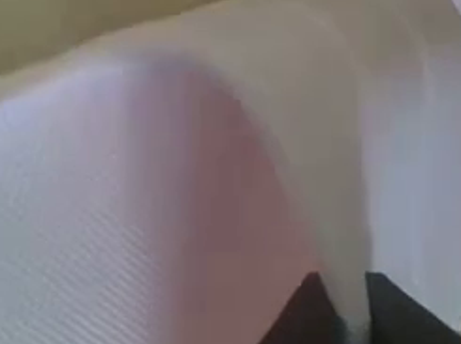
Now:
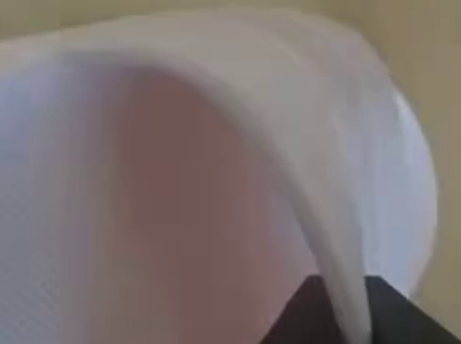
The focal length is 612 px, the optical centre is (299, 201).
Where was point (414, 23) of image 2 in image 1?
out of view
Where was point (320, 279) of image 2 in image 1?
on the gripper
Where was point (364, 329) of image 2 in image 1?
on the gripper
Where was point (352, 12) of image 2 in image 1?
out of view
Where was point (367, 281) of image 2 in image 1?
on the gripper
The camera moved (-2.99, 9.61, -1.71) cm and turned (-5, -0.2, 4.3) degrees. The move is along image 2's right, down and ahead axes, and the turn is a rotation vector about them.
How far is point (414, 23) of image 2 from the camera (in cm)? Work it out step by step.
Same point in image 1: out of view, so can't triangulate
Depth by eye ≈ 20.9 cm
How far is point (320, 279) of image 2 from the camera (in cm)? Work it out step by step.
Same point in image 1: it moves with the camera, so can't triangulate
Depth by eye ≈ 10.0 cm
